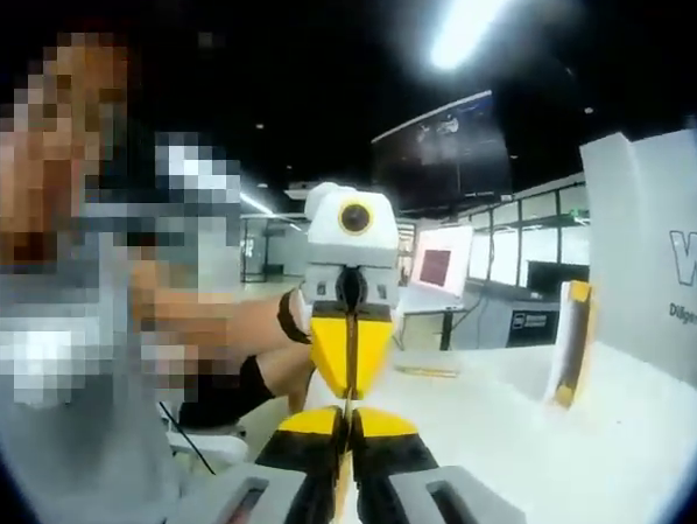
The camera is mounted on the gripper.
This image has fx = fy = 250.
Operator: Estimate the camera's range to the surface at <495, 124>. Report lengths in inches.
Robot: Approximately 20.2in
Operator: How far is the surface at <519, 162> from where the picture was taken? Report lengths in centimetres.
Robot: Approximately 261.6cm
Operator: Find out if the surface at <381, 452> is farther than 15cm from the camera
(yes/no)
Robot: No
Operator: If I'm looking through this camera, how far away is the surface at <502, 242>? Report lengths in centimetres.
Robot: Approximately 386.6cm
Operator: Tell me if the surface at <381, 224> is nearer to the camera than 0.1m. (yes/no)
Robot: No
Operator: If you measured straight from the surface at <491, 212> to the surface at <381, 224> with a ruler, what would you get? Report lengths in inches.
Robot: Approximately 193.9in
